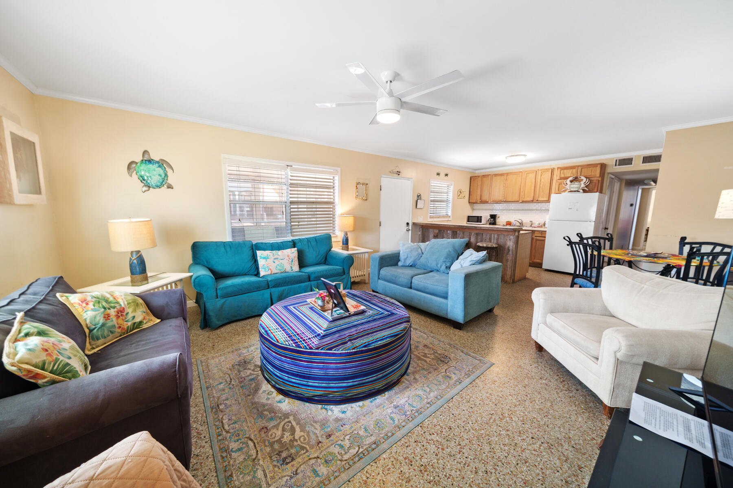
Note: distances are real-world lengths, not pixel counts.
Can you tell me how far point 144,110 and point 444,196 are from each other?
18.9ft

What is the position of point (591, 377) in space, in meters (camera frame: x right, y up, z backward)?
(1.46, -0.87, -1.62)

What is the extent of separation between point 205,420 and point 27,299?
1.19 meters

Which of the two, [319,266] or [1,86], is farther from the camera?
[319,266]

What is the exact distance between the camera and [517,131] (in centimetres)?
350

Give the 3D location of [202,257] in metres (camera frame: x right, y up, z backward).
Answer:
(-2.01, -0.16, -3.07)

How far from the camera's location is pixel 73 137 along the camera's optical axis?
8.21 feet

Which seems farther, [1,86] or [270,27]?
[1,86]

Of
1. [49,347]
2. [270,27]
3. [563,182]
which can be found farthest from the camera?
[563,182]

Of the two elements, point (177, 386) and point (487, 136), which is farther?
point (487, 136)

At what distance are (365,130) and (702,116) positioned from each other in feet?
12.9

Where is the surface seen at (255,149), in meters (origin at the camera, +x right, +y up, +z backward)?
(-1.57, 1.34, -3.57)

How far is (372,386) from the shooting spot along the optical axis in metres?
1.70

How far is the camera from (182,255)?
3170 mm

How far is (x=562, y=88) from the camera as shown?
2.29 metres

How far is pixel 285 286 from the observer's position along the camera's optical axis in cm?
317

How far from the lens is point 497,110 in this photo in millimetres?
2799

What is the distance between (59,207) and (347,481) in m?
3.57

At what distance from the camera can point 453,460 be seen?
1307 millimetres

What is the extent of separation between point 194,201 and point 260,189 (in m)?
0.84

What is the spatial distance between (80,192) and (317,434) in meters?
3.30

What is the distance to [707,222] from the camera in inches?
120

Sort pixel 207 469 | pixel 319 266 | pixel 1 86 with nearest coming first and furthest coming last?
pixel 207 469
pixel 1 86
pixel 319 266
